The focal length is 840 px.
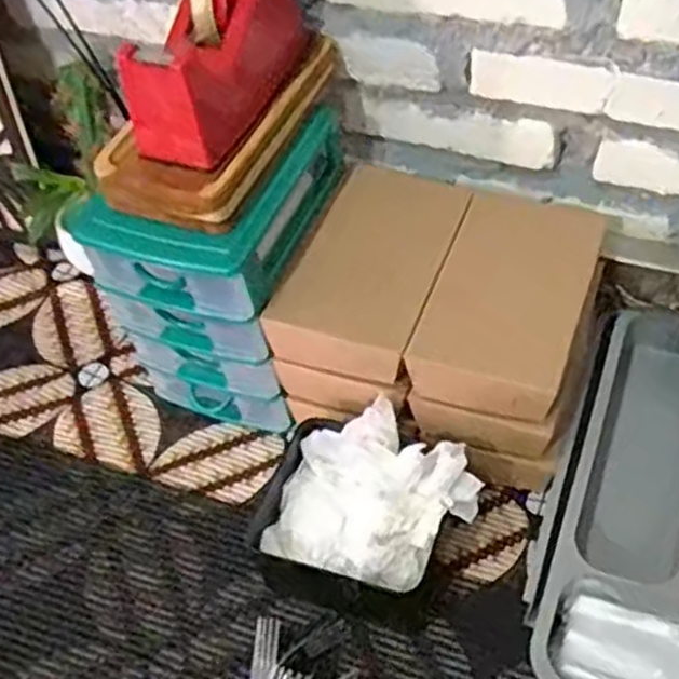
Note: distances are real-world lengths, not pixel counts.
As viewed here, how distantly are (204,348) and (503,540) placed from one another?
10.83 inches

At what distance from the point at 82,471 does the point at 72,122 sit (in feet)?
1.02

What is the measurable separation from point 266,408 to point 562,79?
13.98 inches

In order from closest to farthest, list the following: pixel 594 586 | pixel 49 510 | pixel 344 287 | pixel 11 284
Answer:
pixel 594 586 < pixel 344 287 < pixel 49 510 < pixel 11 284

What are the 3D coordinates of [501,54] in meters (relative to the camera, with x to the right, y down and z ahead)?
(0.124, -0.216, 0.624)

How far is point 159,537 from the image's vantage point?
2.216ft

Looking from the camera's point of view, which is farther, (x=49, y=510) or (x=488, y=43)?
(x=49, y=510)

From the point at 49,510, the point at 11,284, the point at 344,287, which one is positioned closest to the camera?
the point at 344,287

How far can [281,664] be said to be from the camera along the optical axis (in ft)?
1.89

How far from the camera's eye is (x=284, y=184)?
2.054 ft

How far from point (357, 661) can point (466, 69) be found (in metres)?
0.45

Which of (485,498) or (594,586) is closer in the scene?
(594,586)

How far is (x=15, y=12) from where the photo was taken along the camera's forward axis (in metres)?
0.75

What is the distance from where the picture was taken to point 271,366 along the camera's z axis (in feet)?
2.17

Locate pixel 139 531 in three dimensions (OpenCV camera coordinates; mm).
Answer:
(-156, 152, 682)

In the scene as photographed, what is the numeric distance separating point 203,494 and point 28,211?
343mm

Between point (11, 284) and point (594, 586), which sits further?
point (11, 284)

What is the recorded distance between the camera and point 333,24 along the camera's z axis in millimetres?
655

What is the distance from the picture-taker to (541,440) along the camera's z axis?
23.31 inches

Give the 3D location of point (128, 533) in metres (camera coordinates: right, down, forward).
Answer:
(-0.165, 0.154, 0.684)

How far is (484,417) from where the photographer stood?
591mm

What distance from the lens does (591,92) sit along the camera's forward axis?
612mm

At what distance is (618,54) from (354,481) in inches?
14.22
